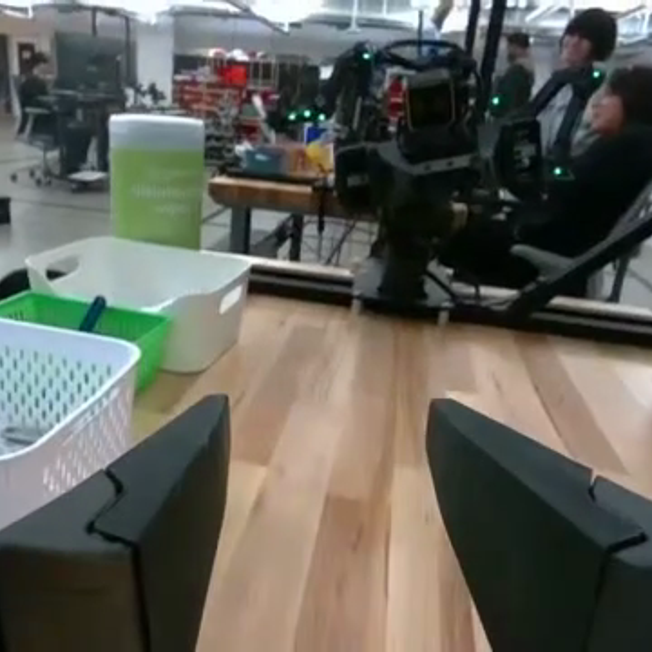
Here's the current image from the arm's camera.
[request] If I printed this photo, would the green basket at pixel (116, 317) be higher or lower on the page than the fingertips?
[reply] The green basket at pixel (116, 317) is higher in the photo.
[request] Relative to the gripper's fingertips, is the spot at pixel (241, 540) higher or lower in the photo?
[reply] The spot at pixel (241, 540) is lower in the photo.
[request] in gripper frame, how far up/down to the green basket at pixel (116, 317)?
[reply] It's 4 inches down.
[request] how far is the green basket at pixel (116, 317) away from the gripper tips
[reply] Close to 16 inches.
